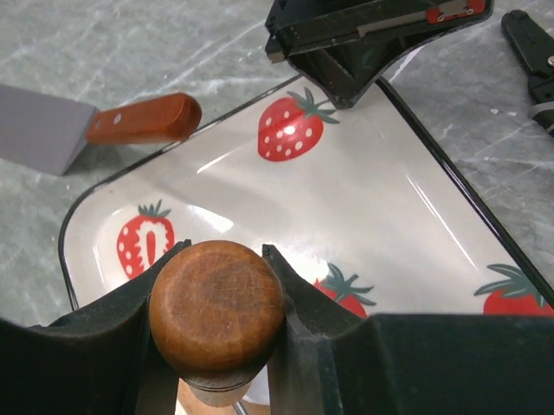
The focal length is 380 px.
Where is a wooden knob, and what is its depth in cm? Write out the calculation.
Location: (216, 300)
Endpoints: (172, 259), (262, 367)
Size in pixels = sqrt((262 - 172)^2 + (367 - 259)^2) = 141 px
Physical size: about 3.2 cm
Depth = focal length * physical size / size in pixels = 380 * 3.2 / 141 = 8.6 cm
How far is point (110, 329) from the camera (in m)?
0.063
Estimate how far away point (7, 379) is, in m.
0.037
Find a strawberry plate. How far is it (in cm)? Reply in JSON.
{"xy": [324, 181], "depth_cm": 26.0}
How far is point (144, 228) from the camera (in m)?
0.282
